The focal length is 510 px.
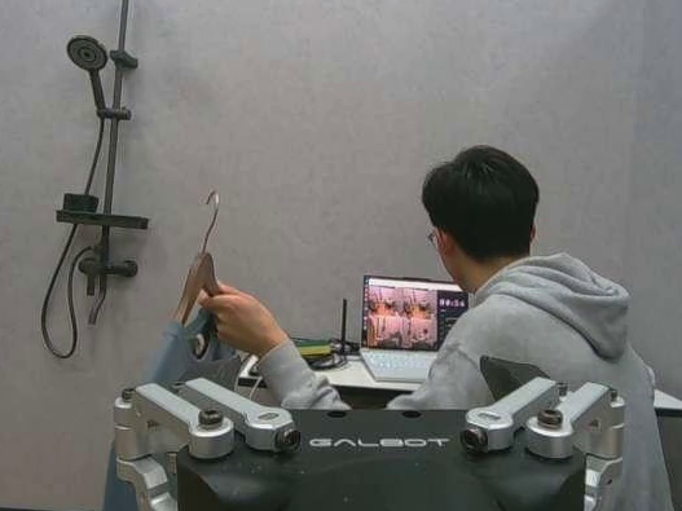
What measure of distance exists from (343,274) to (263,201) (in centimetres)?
37.8

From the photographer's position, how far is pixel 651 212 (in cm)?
164.1

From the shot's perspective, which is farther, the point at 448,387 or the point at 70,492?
the point at 70,492

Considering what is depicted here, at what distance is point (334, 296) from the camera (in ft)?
5.816

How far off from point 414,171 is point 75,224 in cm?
118.7

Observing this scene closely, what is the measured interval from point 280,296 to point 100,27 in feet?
3.676

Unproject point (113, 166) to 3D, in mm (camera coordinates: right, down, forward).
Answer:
(-764, -300, 1687)

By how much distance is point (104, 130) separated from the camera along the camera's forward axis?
1731 millimetres

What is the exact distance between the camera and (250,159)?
175.2cm

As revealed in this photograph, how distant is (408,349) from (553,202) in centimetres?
75.1

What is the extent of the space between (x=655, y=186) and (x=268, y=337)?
1.479m

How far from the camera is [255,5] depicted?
173.5cm

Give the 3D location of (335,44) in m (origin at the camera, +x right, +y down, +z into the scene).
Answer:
(-0.018, -0.732, 1.745)

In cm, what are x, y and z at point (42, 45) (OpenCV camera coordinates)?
(-103.3, -72.6, 172.4)

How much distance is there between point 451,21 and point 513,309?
137.7cm

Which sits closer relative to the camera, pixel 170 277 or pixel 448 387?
pixel 448 387

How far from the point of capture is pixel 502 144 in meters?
1.752

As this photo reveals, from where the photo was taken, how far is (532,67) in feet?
5.778

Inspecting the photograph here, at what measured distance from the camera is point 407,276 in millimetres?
1770

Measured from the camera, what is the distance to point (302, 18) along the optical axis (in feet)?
5.709
